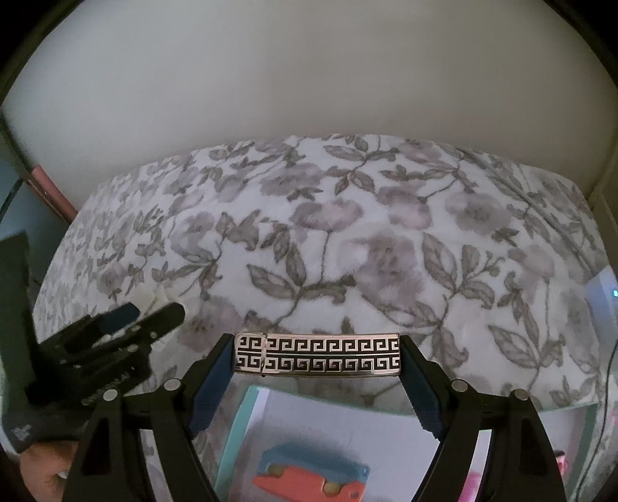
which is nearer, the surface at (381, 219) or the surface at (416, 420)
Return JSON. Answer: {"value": "surface at (416, 420)"}
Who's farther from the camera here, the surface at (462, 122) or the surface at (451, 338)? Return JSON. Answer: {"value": "surface at (462, 122)"}
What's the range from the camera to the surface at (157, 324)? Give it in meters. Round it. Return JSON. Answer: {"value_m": 0.14}
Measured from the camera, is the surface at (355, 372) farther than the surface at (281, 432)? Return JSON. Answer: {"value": false}
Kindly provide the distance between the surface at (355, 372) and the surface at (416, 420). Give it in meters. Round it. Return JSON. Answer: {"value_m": 0.09}
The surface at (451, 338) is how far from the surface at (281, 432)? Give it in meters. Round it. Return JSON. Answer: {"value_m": 0.14}
